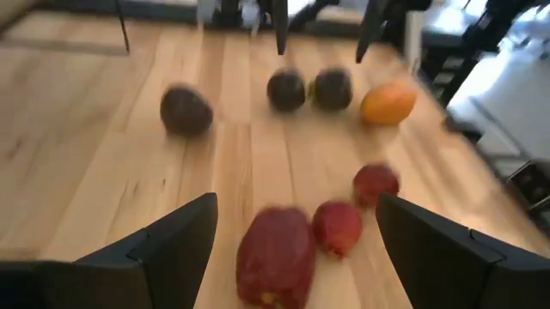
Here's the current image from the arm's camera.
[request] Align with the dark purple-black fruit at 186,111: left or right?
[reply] Left, no doubt.
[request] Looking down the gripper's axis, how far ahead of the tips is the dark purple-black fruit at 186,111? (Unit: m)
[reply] 0.216m along the approach axis.
